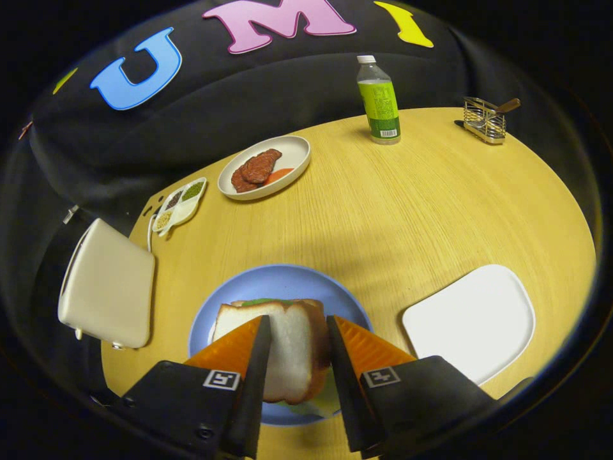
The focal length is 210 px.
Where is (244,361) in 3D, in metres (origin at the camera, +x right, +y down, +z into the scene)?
(-0.031, 0.076, 0.082)

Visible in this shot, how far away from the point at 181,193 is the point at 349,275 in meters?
0.457

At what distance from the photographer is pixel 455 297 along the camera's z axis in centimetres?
15.8

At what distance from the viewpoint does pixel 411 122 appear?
0.397m

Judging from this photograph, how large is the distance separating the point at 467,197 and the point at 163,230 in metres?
0.541

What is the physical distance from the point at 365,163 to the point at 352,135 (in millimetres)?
134

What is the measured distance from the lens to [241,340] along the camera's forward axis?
0.345ft

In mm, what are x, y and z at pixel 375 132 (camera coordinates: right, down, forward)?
(128, -206, 332)

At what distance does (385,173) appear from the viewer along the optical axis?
0.303 meters

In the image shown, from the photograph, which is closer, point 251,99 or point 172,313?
point 172,313

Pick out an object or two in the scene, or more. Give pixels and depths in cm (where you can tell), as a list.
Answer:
- blue plate (244, 285): 21.4 cm
- toaster (108, 284)
- wire rack (486, 119)
- wooden table (395, 211): 25.2 cm
- white tray (472, 322)
- bottle (378, 100): 26.2 cm

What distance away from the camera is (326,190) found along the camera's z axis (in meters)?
0.313

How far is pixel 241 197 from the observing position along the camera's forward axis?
33.7 centimetres

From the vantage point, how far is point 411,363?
0.219 ft

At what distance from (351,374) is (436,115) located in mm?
625

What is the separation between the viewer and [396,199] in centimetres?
26.3

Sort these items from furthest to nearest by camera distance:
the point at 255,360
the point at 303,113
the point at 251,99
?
the point at 303,113
the point at 251,99
the point at 255,360

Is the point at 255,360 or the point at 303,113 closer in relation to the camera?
the point at 255,360
